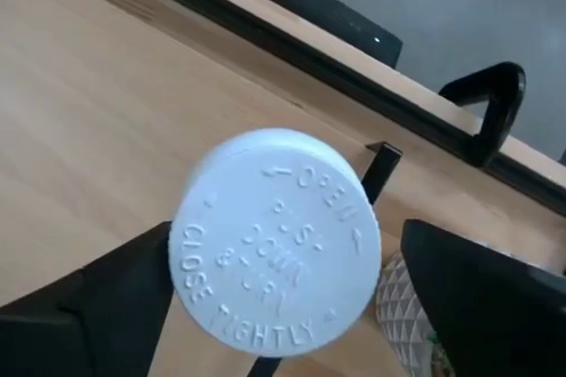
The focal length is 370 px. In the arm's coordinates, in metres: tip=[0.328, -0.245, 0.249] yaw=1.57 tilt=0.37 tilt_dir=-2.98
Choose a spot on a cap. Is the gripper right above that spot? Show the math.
Cap: at (276, 240)
Going straight down, the gripper lands at: (296, 234)
Gap right in the picture ≈ -0.006 m
Gap up in the picture ≈ 0.001 m
Picture right, in the arm's axes = (cos(yaw), sin(yaw)) = (cos(1.57), sin(1.57)) = (0.001, 1.000)
Picture up, in the arm's axes = (-sin(yaw), cos(yaw)) = (-1.000, 0.001)
Move = gap right × picture right + gap up × picture up = -0.006 × (0.001, 1.000) + 0.001 × (-1.000, 0.001) = (-0.001, -0.006) m
Goal = tip + move = (0.328, -0.245) + (-0.001, -0.006) = (0.327, -0.251) m
Distance to move = √((-0.001)² + (-0.006)²) = 0.006 m
Lined up (within 0.02 m)? 0.006 < 0.02, so yes
